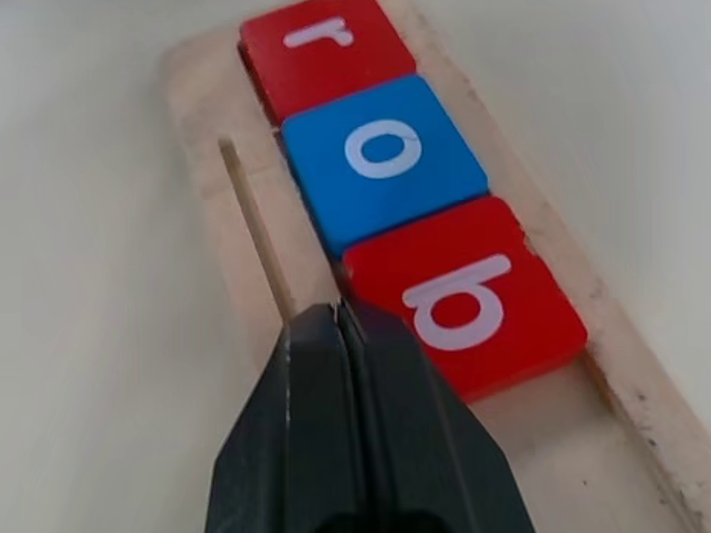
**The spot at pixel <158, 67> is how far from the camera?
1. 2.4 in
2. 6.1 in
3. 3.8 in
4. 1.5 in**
2.

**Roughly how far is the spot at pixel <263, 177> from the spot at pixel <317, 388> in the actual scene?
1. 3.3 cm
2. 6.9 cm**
2.

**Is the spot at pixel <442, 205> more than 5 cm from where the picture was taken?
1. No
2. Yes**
2.

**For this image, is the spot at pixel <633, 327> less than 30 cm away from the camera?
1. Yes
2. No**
1.

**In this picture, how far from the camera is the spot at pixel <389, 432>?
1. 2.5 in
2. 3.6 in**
1.

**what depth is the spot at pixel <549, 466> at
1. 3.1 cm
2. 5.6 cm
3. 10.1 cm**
3.

